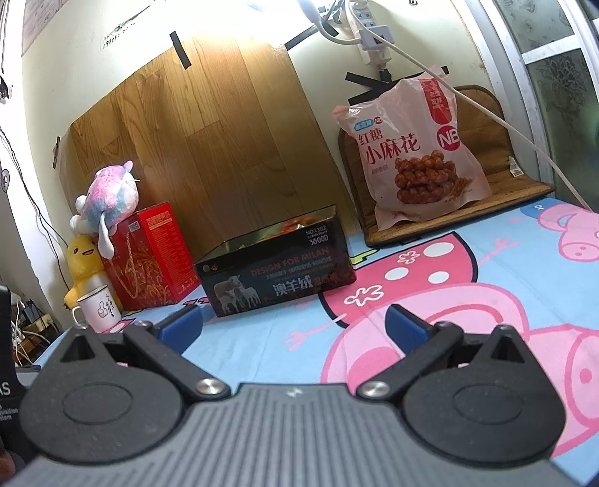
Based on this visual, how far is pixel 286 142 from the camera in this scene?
1.666 feet

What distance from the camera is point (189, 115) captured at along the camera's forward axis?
528 mm

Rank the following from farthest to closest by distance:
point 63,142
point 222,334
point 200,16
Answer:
point 63,142
point 200,16
point 222,334

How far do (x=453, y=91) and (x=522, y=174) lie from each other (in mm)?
285

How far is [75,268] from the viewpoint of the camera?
52.0cm

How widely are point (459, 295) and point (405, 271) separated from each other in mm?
91

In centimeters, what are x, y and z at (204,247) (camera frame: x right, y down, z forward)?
(-20.1, 1.8, 62.1)

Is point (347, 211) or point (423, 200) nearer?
point (423, 200)

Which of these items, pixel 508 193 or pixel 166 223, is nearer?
pixel 508 193

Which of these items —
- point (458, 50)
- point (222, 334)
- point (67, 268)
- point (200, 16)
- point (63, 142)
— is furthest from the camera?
point (67, 268)

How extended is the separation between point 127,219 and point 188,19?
1.593 feet

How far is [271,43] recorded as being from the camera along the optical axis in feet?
1.519

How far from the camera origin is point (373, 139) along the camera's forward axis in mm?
434

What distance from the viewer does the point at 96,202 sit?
1.567ft

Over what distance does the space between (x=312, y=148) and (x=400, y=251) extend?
26.3 cm

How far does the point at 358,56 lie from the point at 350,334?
1.649 feet

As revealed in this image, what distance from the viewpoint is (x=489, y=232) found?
291mm

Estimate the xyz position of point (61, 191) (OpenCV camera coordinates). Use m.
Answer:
(-0.730, -0.154, 0.650)

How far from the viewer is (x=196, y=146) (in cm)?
54.4

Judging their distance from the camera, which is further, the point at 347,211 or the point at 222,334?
the point at 347,211

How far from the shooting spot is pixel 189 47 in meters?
0.486

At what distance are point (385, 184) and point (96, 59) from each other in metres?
0.830

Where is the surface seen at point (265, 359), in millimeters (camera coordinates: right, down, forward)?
(-25, 113, 245)
